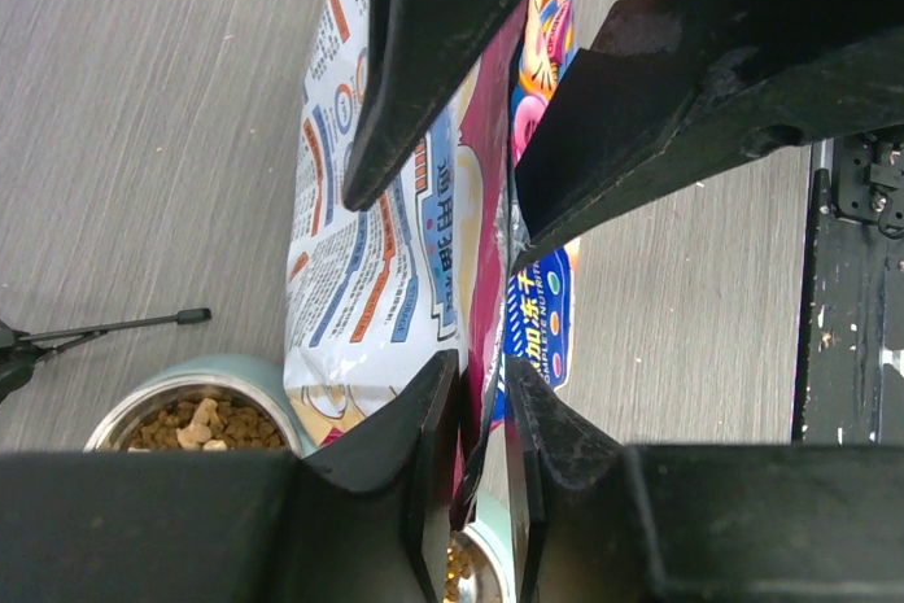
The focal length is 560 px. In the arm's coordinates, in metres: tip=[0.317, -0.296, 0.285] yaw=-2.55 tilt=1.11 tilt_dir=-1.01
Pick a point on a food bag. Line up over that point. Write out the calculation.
Food bag: at (394, 266)
Where the gripper would land: (476, 362)
Error right in the picture ~ -0.030 m
Error up in the picture ~ 0.048 m
Picture right, in the arm's axes = (cos(yaw), sin(yaw)) = (cos(-2.55), sin(-2.55)) = (-0.830, -0.558)
Picture up, in the arm's axes = (-sin(yaw), cos(yaw)) = (0.558, -0.830)
Move = error right * picture right + error up * picture up = -0.030 * (-0.830, -0.558) + 0.048 * (0.558, -0.830) = (0.052, -0.023) m
New position = tip + move = (0.317, -0.296) + (0.052, -0.023) = (0.369, -0.319) m
Length of the move = sqrt(0.052**2 + (-0.023)**2) = 0.057 m
Already lined up (within 0.02 m)? 0.057 >= 0.02, so no
